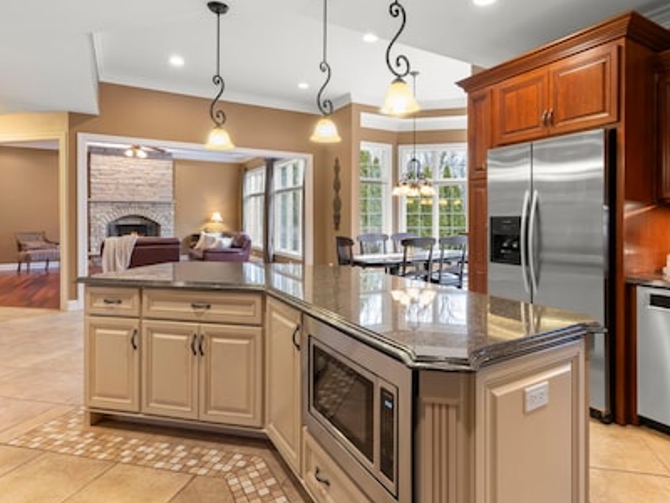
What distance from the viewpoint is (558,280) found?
9.24 feet

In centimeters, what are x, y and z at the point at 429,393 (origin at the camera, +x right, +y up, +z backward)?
(26, -38, -124)

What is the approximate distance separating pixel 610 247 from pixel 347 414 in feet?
6.46

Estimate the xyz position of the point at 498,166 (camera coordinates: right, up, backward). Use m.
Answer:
(1.20, 0.62, -3.16)

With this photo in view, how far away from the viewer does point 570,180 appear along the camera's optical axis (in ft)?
8.79

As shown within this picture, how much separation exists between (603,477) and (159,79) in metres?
6.30

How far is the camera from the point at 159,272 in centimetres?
290

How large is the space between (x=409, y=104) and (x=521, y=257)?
4.48 feet

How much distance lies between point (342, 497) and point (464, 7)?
117 inches

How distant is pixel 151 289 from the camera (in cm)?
259

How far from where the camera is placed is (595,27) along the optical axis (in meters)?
2.51

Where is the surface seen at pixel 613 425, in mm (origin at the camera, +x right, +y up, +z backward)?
(1702, -1045, -2677)

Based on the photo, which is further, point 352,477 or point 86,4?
point 86,4

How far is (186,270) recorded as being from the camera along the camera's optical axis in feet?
9.63

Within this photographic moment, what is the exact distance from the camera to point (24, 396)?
11.1 ft

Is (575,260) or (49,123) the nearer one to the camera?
(575,260)

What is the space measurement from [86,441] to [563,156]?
326 centimetres

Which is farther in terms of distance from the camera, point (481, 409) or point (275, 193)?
point (275, 193)

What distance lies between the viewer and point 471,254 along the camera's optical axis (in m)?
3.60

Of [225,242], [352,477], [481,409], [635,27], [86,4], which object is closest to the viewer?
[481,409]

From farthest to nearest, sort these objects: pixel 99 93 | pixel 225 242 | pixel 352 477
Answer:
pixel 225 242 → pixel 99 93 → pixel 352 477

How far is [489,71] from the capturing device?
3.24 m

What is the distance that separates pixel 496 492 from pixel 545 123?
2443mm
